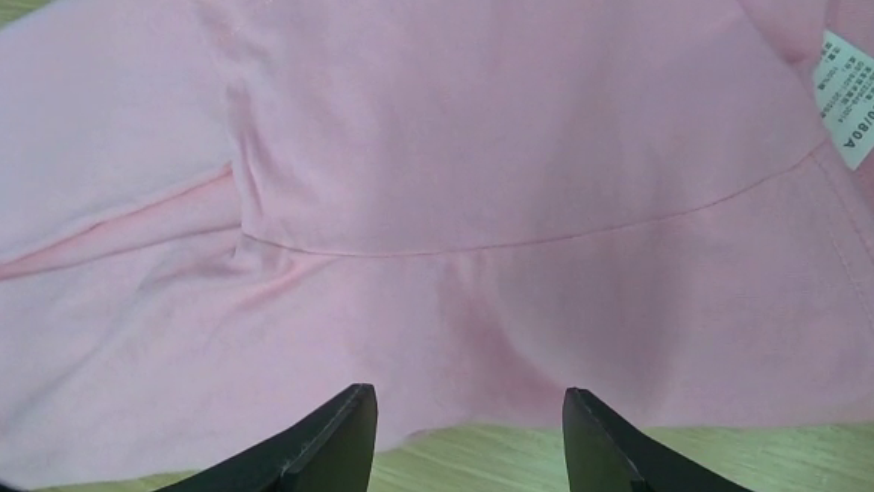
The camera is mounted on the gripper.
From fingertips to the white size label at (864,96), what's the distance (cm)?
16.0
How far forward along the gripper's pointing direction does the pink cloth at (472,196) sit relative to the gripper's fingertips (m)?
0.105
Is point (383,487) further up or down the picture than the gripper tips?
down
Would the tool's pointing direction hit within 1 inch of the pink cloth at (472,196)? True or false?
true
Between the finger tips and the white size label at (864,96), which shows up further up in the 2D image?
the white size label at (864,96)
